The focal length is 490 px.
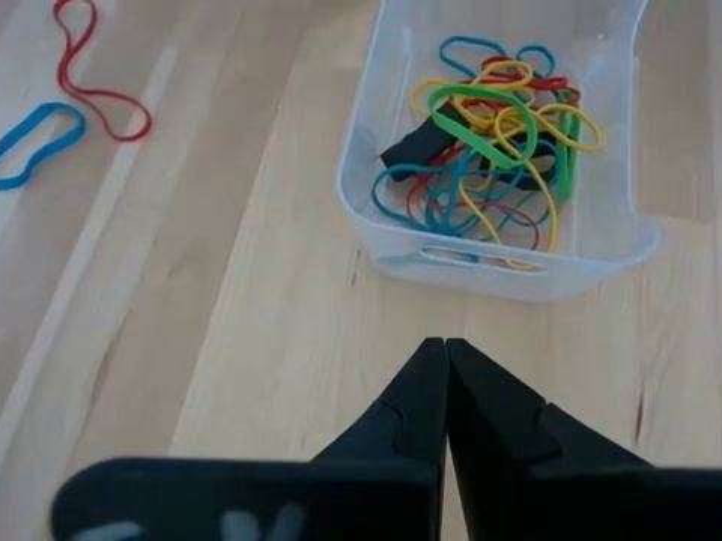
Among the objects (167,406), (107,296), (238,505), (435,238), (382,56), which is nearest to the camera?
(238,505)

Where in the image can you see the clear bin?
[500,226]

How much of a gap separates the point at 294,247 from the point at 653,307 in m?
0.209

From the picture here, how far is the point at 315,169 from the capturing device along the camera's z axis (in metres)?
0.309

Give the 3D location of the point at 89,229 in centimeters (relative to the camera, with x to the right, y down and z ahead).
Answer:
(-16.4, -2.5, 30.1)

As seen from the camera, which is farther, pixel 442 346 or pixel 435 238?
pixel 435 238

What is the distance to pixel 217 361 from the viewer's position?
26.9 cm

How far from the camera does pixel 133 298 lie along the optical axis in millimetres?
284

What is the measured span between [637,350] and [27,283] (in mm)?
349

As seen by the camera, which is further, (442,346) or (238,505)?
(442,346)

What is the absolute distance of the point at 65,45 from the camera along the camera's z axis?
353mm

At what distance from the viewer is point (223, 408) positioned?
260mm

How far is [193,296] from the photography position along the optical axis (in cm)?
28.3

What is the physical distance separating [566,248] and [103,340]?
0.269 meters

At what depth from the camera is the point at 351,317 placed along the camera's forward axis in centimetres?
27.4

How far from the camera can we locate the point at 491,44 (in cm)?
33.2

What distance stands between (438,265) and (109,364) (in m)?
0.188

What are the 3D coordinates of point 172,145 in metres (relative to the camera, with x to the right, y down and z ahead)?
(-0.121, -0.081, 0.320)
